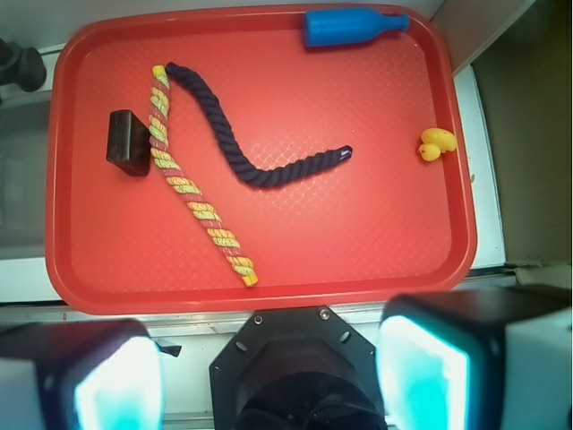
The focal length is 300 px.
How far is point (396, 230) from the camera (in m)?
0.290
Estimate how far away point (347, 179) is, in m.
0.293
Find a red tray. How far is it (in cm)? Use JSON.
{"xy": [358, 234], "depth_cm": 28.9}
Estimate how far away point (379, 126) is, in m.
0.299
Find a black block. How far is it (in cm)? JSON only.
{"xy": [129, 141], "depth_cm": 25.6}
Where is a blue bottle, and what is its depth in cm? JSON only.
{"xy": [349, 28], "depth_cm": 28.7}
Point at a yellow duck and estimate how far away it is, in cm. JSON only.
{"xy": [436, 143], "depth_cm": 28.2}
